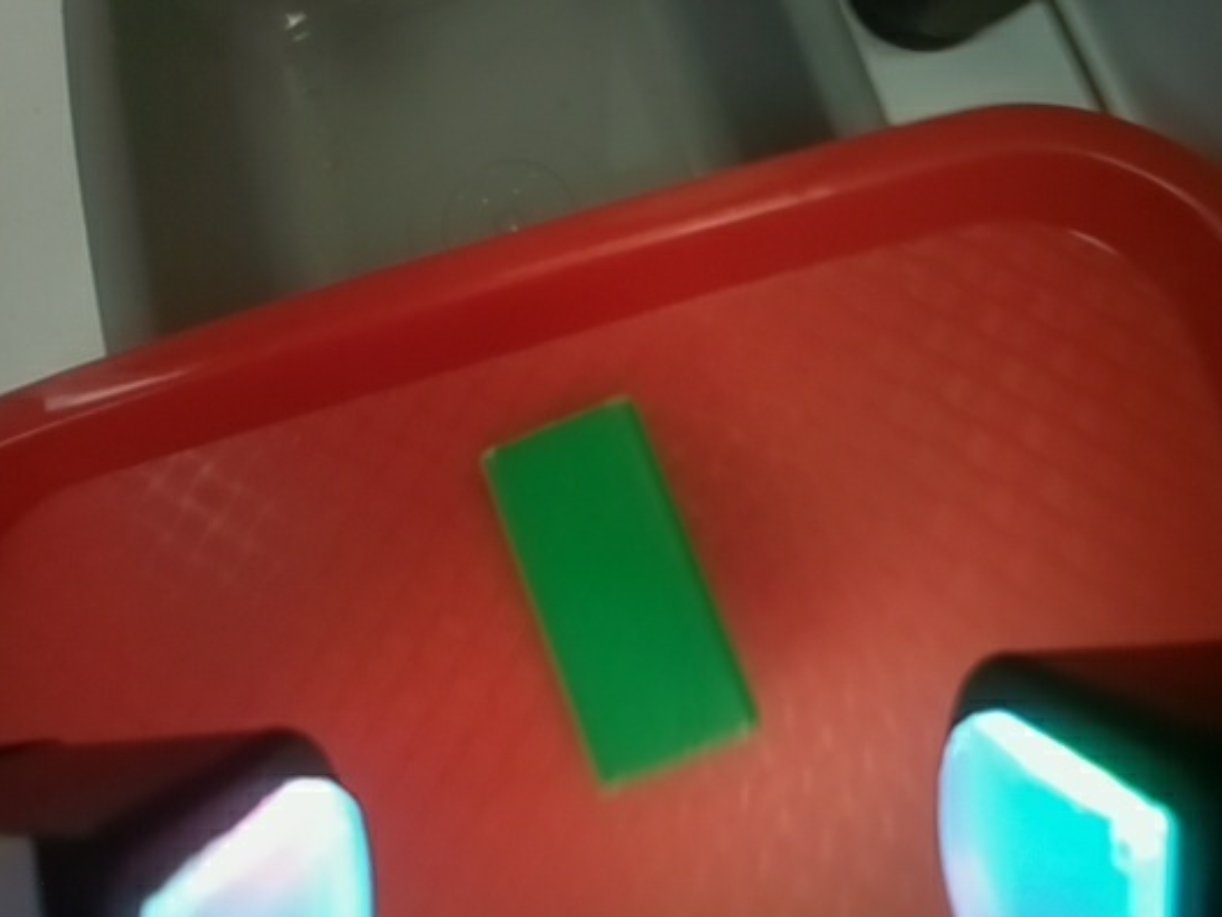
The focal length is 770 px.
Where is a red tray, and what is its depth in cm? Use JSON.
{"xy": [987, 378], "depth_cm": 14.4}
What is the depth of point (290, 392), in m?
0.143
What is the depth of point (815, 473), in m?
0.143
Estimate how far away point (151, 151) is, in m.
0.163
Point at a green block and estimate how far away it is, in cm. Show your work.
Pixel: (637, 642)
Edge pixels: (551, 427), (683, 758)
Apparent size = √((683 - 551)² + (758 - 427)²) = 356 px
Real size ≈ 6.1 cm
Distance from the camera = focal length × real size / apparent size = 770 × 6.1 / 356 = 13.2 cm
